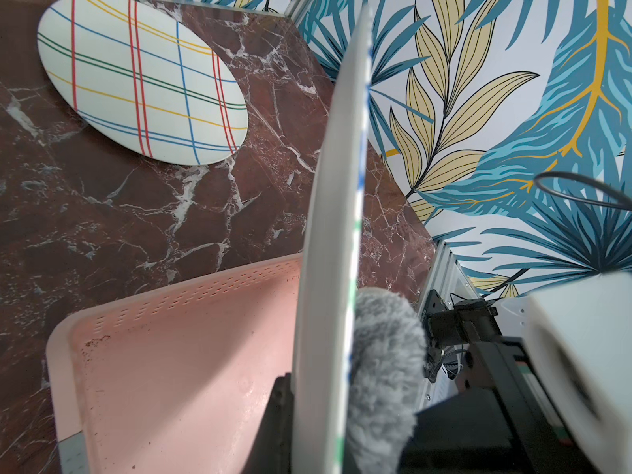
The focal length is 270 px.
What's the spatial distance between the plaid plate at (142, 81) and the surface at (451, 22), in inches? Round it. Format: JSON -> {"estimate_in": 25}
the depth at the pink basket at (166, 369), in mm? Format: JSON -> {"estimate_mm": 253}
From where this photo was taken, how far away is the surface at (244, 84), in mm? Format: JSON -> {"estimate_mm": 481}
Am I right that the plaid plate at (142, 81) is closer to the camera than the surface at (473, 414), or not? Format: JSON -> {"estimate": false}
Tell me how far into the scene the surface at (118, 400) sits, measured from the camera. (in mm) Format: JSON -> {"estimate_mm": 222}
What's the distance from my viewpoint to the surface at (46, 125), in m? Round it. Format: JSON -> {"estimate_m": 0.26}
